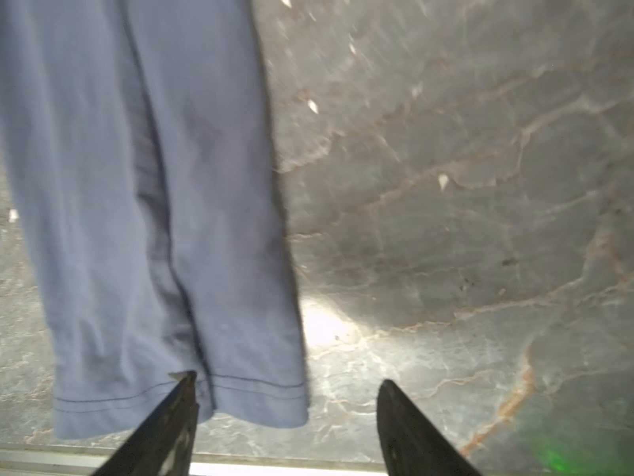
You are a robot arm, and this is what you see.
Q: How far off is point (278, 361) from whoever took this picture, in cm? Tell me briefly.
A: Looking through the camera, point (278, 361) is about 17.1 cm away.
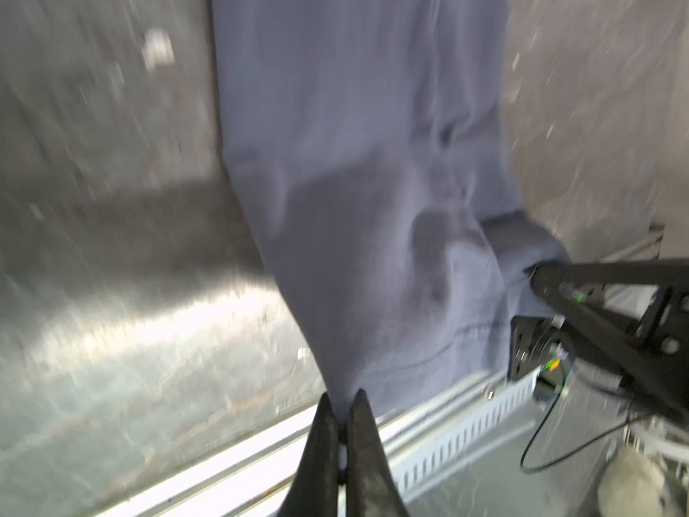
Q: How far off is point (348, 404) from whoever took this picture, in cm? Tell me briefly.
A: Looking through the camera, point (348, 404) is about 8.3 cm away.
